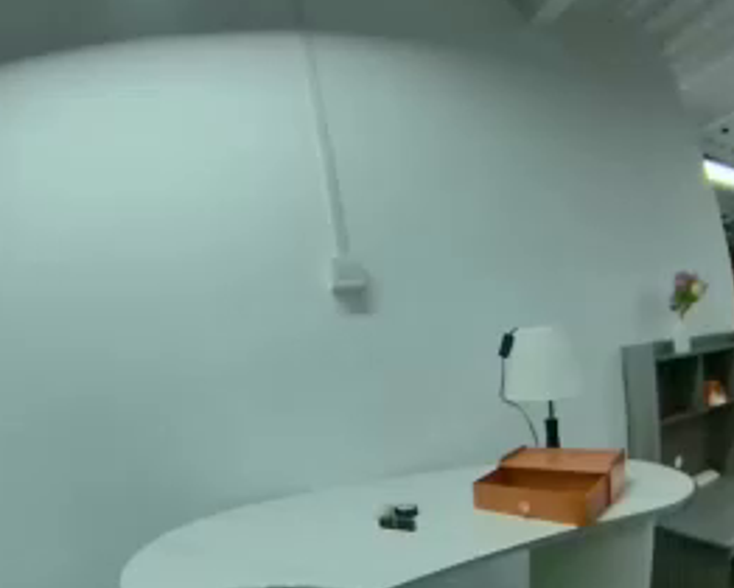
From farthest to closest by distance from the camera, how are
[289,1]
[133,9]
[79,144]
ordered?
1. [289,1]
2. [133,9]
3. [79,144]

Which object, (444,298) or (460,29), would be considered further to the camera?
(460,29)

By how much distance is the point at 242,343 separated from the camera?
1063mm

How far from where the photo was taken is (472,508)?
0.802 meters

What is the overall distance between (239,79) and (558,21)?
4.799 ft

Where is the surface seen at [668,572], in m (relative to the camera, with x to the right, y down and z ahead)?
(1.087, 0.895, 1.134)

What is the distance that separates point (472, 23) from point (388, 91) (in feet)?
1.831

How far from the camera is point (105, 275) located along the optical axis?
0.991 meters

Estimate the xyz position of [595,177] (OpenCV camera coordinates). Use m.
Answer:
(0.878, -0.463, 1.582)

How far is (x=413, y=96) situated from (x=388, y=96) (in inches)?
3.54

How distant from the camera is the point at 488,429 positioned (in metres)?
1.226

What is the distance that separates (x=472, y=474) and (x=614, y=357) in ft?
2.519

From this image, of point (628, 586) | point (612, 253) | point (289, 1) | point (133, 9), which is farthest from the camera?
point (612, 253)

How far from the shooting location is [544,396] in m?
0.923

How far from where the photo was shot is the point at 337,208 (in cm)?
122.3

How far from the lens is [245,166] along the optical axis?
3.838ft

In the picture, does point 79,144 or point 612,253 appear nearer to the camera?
point 79,144

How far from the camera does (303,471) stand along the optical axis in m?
1.037

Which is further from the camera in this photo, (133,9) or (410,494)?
(133,9)

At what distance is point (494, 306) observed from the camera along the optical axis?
1316 millimetres

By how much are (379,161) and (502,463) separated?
3.010ft

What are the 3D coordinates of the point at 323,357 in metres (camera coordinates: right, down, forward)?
(-0.115, 0.168, 1.121)

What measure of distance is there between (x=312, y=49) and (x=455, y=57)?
52.0 centimetres
